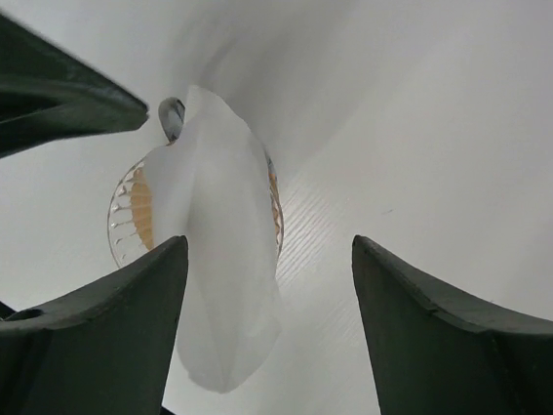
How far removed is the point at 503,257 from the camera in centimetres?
39.8

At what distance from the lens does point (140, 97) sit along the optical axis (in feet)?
1.107

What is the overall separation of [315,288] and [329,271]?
22mm

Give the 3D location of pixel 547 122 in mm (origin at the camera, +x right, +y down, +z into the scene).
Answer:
(266, -83, 371)

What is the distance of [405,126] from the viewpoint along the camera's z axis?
361mm

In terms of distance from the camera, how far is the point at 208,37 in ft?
1.087

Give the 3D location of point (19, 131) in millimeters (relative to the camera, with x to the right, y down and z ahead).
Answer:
(-72, -21, 104)

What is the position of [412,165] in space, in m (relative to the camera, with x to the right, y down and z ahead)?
(0.131, -0.041, 0.370)

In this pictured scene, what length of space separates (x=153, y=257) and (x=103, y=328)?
4.2 cm

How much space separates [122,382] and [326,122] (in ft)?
1.003

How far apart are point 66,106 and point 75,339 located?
63 millimetres

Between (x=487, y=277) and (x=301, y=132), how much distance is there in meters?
0.248

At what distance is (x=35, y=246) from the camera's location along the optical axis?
0.359 m

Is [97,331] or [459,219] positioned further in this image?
[459,219]

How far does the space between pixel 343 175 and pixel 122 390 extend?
30.7 centimetres

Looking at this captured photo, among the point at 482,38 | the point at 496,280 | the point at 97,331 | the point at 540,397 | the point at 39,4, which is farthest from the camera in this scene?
the point at 496,280

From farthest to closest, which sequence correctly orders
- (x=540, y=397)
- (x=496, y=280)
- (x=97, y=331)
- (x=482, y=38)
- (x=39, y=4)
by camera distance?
1. (x=496, y=280)
2. (x=482, y=38)
3. (x=39, y=4)
4. (x=97, y=331)
5. (x=540, y=397)

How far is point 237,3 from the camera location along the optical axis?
32.8cm

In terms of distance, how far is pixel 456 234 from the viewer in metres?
0.388

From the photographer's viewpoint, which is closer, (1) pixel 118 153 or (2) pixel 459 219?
(1) pixel 118 153

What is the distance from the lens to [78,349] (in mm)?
65

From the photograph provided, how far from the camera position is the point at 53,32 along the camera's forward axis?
0.321 meters

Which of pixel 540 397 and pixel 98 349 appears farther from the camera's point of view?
pixel 98 349
